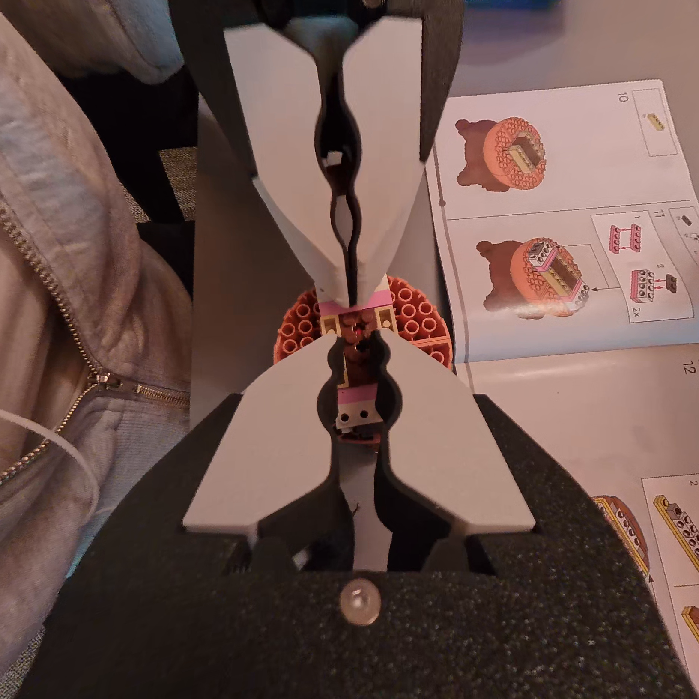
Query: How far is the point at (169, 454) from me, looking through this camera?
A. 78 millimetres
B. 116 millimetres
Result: A. 78 millimetres
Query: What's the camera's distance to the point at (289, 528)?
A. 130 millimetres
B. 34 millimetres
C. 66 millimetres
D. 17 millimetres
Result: C. 66 millimetres
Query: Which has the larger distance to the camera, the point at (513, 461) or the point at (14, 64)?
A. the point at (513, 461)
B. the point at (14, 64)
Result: B. the point at (14, 64)
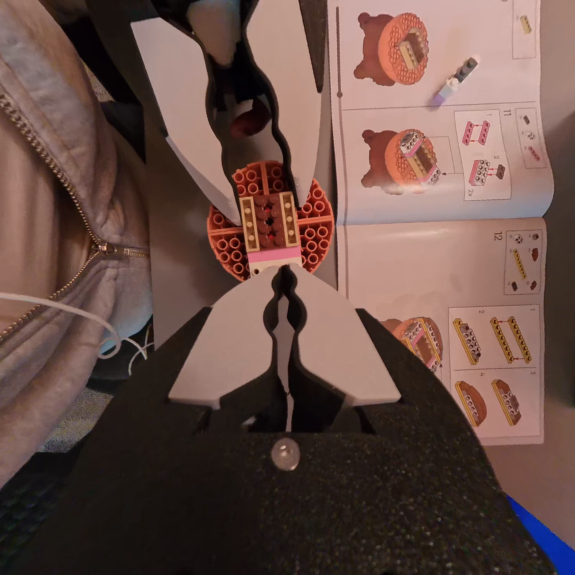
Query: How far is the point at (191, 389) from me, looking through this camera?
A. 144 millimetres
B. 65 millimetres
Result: B. 65 millimetres
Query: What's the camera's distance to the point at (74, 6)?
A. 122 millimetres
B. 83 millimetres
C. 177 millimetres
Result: C. 177 millimetres
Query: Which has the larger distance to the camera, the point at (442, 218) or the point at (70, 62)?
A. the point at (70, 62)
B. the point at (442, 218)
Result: B. the point at (442, 218)
